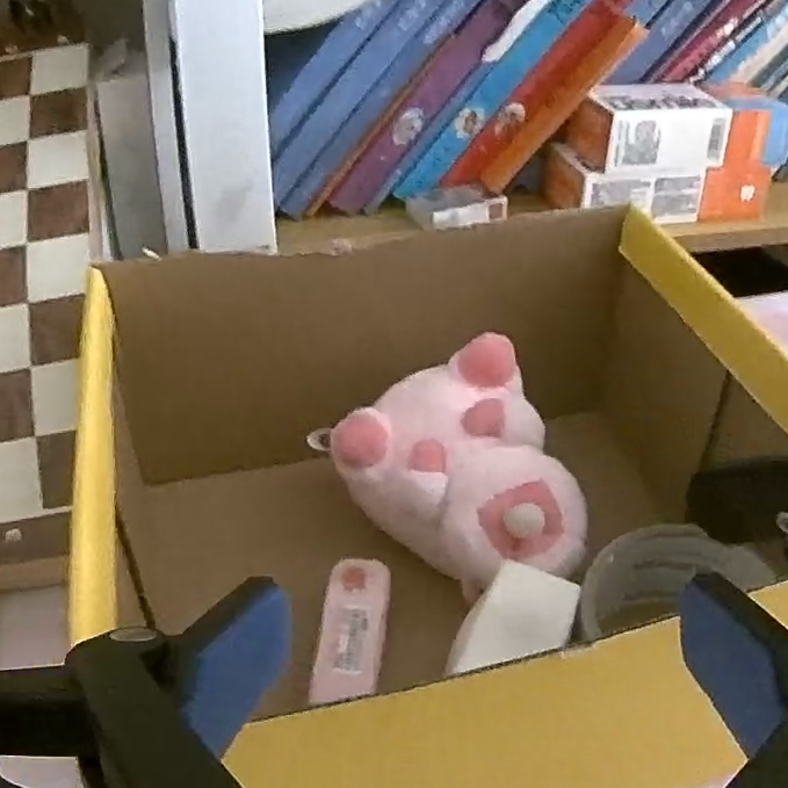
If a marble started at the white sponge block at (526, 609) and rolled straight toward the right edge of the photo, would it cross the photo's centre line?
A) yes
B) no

B

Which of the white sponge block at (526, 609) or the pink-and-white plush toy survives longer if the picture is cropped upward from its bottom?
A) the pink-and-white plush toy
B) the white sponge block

A

